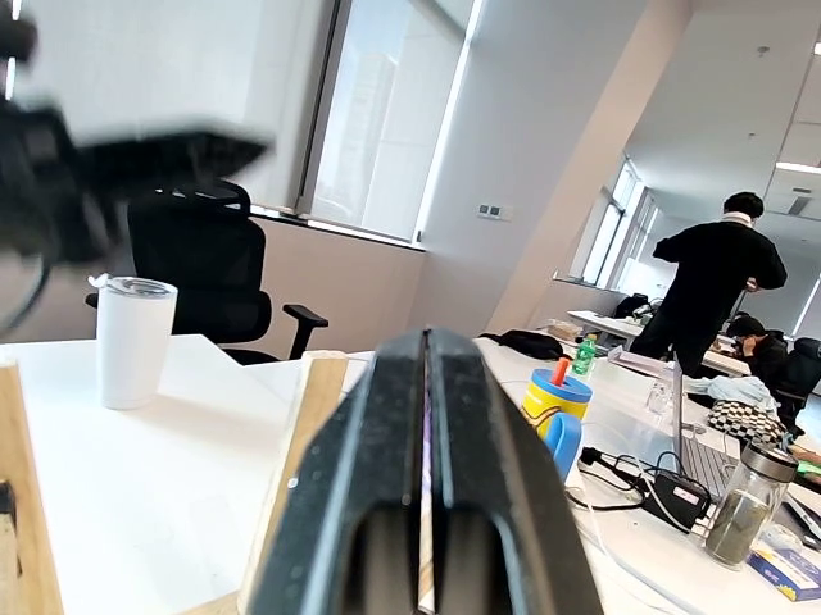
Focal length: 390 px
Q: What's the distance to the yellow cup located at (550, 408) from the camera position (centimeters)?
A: Approximately 50.8 cm.
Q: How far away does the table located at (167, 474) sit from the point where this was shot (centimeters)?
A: About 45.1 cm from the camera.
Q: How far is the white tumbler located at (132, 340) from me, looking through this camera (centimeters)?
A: Roughly 51.0 cm.
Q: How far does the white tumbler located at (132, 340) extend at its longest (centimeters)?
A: 18.2 cm, roughly.
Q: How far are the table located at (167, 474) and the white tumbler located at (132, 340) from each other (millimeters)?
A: Estimated: 184 mm.
